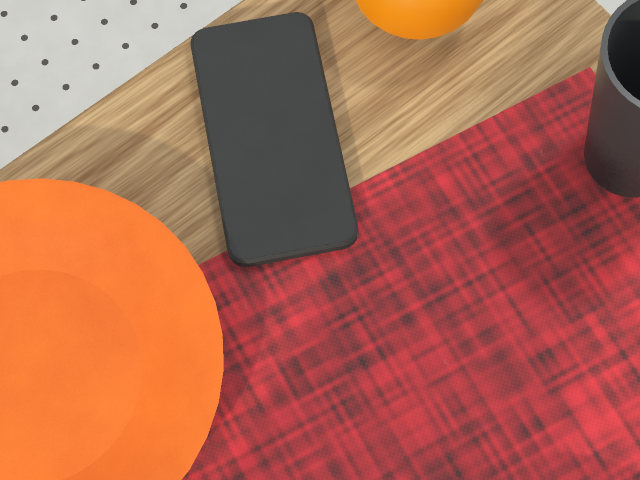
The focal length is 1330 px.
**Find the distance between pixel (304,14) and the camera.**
about 74.4 centimetres

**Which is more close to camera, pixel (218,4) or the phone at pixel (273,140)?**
the phone at pixel (273,140)

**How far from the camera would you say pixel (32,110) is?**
about 162.4 centimetres

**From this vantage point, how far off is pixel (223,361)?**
about 65.1 centimetres

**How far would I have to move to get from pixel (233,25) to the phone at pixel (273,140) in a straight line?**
about 7.5 centimetres

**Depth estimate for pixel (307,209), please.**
about 69.8 centimetres

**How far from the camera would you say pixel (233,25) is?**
about 74.1 centimetres

